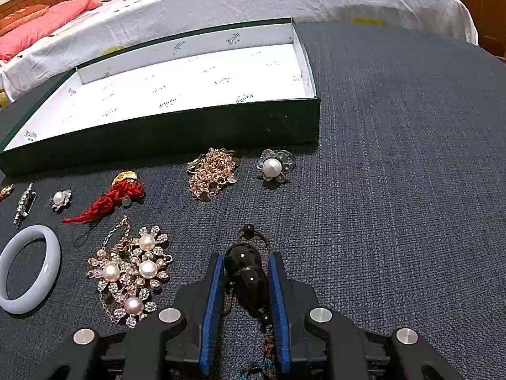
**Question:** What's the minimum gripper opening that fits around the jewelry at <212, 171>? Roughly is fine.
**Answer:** Roughly 3 cm.

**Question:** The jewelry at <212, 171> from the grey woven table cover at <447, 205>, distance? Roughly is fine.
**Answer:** About 15 cm, straight-line.

